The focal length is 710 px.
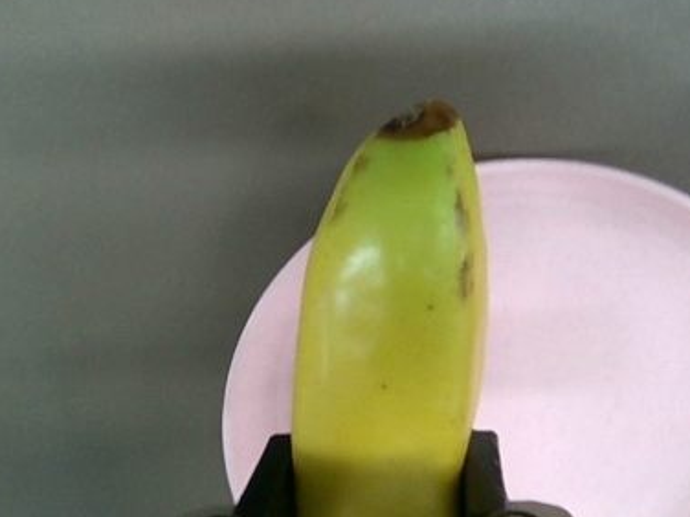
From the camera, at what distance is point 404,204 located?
126 mm

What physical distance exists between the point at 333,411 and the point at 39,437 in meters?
0.196

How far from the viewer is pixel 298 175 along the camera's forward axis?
23.5cm

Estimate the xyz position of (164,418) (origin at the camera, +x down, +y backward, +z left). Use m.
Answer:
(0.059, -0.278, 0.066)

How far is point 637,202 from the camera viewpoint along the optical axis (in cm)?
20.4

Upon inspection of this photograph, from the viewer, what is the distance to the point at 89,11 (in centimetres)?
22.8

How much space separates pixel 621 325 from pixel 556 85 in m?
0.082

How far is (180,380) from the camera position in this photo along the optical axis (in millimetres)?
271

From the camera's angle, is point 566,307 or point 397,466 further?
point 566,307

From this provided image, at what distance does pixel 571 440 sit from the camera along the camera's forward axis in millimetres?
245

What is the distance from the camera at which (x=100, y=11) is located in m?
0.228

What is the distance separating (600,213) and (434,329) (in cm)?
10.8

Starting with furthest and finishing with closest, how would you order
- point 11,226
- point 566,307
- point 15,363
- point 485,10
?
1. point 15,363
2. point 11,226
3. point 566,307
4. point 485,10

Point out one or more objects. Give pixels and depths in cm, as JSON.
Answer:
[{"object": "pink plate", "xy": [646, 358], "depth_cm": 22.9}, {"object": "banana", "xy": [388, 319], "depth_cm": 12.7}]

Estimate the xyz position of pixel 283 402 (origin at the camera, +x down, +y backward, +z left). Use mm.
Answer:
(49, -251, 20)

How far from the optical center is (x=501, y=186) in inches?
8.31
